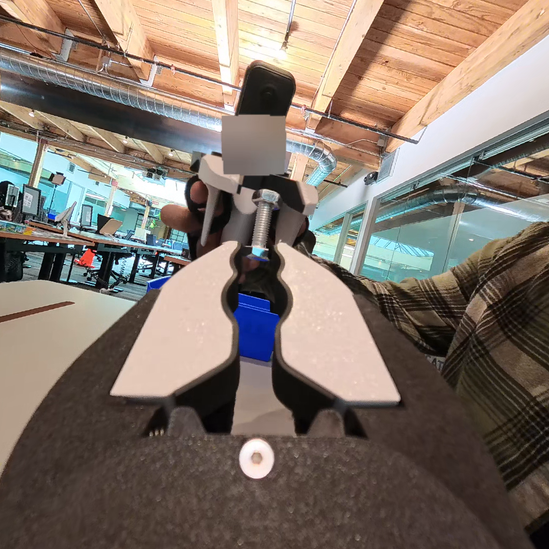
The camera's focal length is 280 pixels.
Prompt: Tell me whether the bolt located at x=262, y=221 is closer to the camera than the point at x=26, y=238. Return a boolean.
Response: true

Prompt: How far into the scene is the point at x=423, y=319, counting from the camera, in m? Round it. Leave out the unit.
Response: 0.45

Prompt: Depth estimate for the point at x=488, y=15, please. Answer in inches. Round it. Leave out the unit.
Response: 93

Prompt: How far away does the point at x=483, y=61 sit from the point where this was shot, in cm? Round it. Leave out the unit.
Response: 257

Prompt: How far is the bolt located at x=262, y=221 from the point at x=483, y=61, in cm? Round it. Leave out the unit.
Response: 360

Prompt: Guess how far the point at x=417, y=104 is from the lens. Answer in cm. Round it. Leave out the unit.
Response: 352

